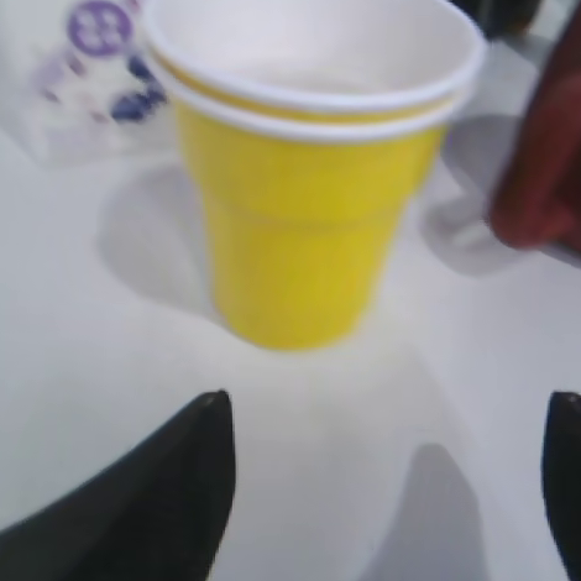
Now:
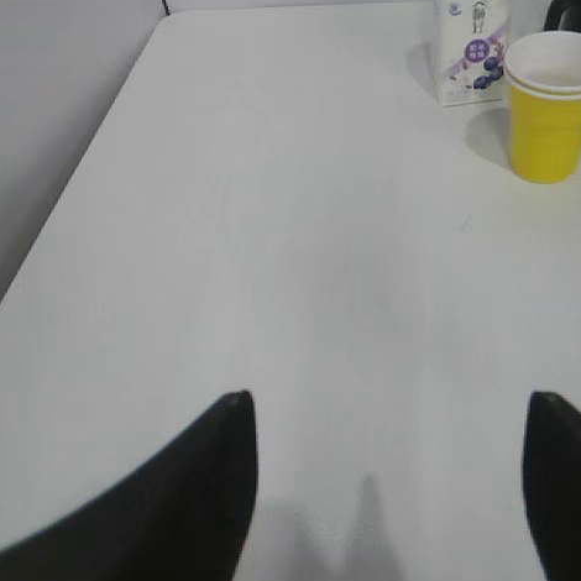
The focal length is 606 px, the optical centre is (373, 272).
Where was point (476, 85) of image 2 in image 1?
[118, 114]
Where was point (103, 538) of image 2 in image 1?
on the gripper
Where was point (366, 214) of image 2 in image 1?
out of view
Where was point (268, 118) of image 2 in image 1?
out of view
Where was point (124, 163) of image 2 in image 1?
out of view
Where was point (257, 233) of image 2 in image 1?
out of view
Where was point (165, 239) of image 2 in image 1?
out of view
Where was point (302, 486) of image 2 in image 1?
out of view
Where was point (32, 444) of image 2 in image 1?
out of view
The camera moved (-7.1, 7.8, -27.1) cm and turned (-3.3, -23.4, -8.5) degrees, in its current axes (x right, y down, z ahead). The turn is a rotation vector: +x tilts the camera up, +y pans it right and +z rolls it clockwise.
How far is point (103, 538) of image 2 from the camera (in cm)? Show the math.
In image 1: it moves with the camera, so can't triangulate
Depth ~ 7.0 cm
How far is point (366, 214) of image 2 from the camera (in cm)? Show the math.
In image 1: out of view, so can't triangulate
Depth ~ 42.4 cm
